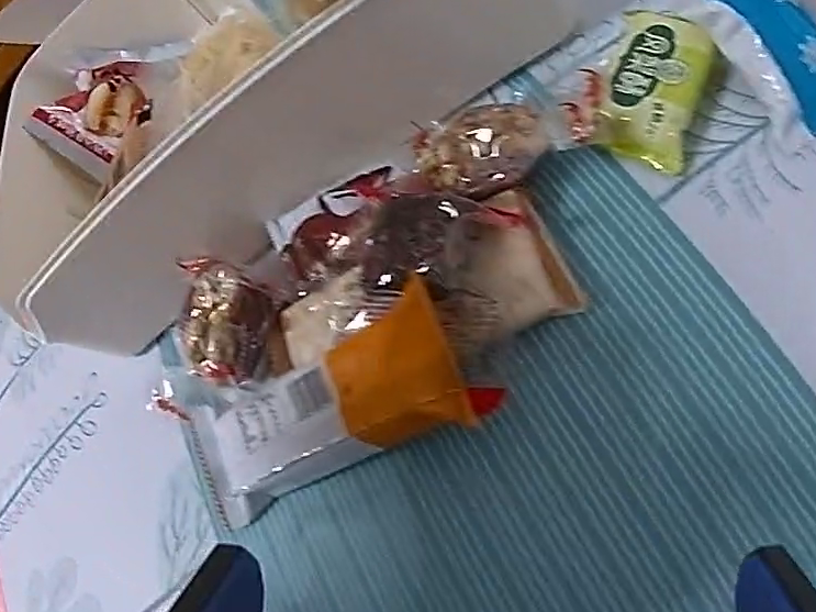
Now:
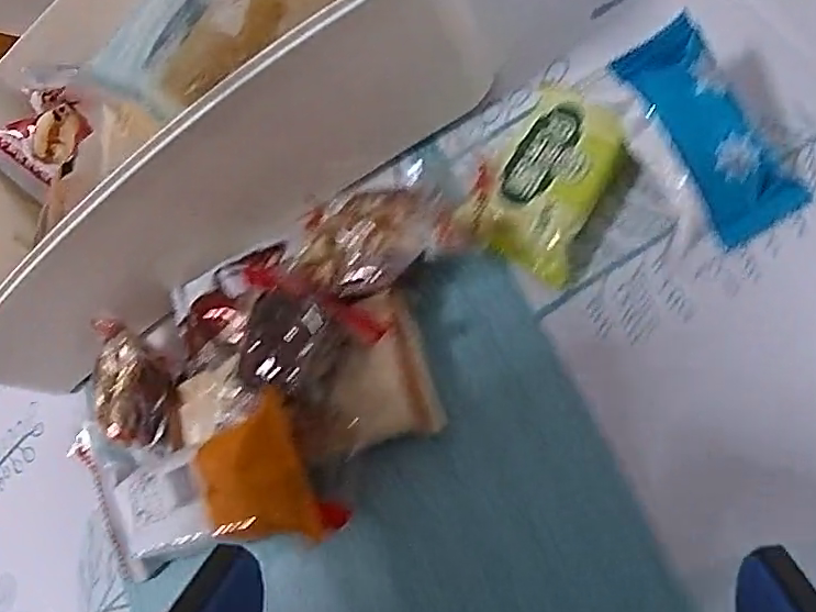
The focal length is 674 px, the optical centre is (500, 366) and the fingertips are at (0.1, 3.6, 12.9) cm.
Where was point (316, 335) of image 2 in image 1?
[454, 226]
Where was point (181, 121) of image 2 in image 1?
[308, 30]
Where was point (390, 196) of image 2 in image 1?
[503, 108]
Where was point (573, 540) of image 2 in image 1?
[730, 391]
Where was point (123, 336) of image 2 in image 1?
[219, 269]
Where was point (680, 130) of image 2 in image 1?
[767, 33]
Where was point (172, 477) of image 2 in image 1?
[296, 387]
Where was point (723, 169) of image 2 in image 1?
[807, 64]
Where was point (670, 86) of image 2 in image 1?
out of view
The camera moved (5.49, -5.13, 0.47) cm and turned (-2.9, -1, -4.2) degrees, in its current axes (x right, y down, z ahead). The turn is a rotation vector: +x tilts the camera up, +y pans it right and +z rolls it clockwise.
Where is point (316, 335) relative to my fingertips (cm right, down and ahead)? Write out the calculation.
Match in image 1: (454, 226)
Lens distortion: small
Corrected for the turn = (454, 226) rotated by (2.9, 1, 4.2) degrees = (477, 188)
Disparity in x = 477 - 316 = 161 px
Pixels from centre = 477 - 500 = -23 px
Depth = (focal length × move right - pixels from centre × move ahead) / disparity = (674 × 5.49 - (-23) × 0.47) / 161 = (3700.26 - (-10.81)) / 161 = 3711.07 / 161 = 23.1 cm
Right of the camera = (x - centre x) × depth / focal length = (316 - 500) × 23.1 / 674 = -6.3 cm
Down from the camera = (y - centre y) × depth / focal length = (335 - 366) × 23.1 / 674 = -1.1 cm
Offset = (right, down, depth) - fingertips = (-6.3, -1.1, 23.1) - (0.1, 3.6, 12.9) = (-6.4, -4.7, 10.2) cm
Would closing now pinch that exact spot? no
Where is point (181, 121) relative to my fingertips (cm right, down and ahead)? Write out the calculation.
Match in image 1: (308, 30)
Lens distortion: too large to triangulate
Estimated depth ≈ 20.4 cm
Right of the camera ≈ -11.1 cm
Down from the camera ≈ -8.5 cm
Offset = (right, down, depth) - fingertips = (-11.1, -8.5, 20.4) - (0.1, 3.6, 12.9) = (-11.2, -12.1, 7.5) cm
Would closing now pinch that exact spot? no
